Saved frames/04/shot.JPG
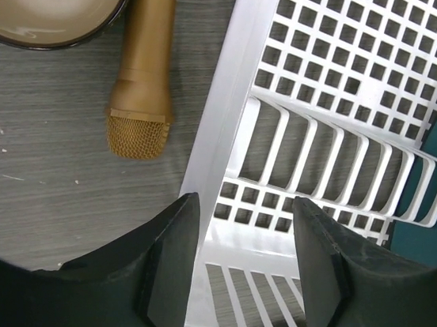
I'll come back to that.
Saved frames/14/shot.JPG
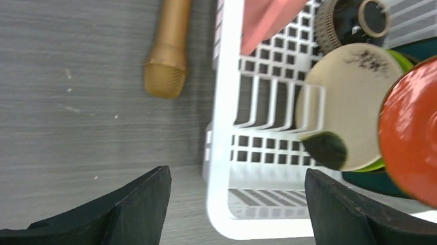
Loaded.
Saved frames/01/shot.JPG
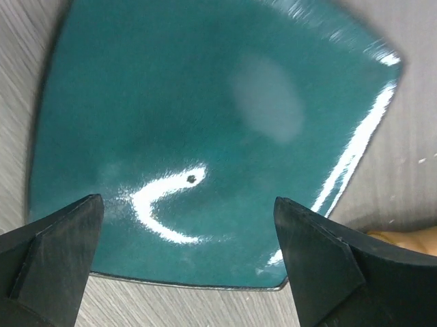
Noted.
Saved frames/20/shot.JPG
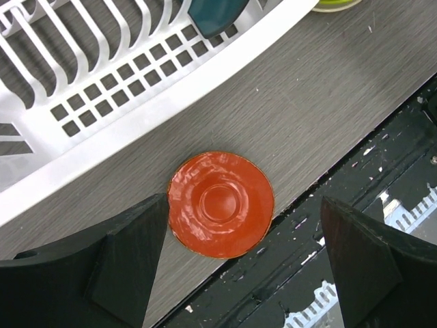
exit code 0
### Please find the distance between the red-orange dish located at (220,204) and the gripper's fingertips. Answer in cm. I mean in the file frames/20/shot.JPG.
~18.3 centimetres

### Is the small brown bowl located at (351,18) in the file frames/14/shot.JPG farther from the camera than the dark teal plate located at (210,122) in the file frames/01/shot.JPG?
Yes

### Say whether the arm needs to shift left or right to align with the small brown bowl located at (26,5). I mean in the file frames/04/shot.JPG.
Left

